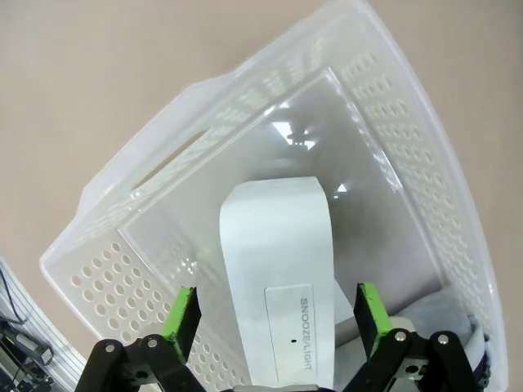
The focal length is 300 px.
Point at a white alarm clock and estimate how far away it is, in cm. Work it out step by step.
Position in the image: (278, 269)
Opposite edges: (230, 289), (334, 280)
Size in pixels = √((334 − 230)² + (289 − 280)²) = 104 px
Physical size ≈ 4.6 cm
Depth = focal length × physical size ÷ size in pixels = 300 × 4.6 ÷ 104 = 13.3 cm
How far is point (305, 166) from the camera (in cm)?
18.1
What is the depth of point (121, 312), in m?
0.170
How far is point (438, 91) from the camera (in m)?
0.157
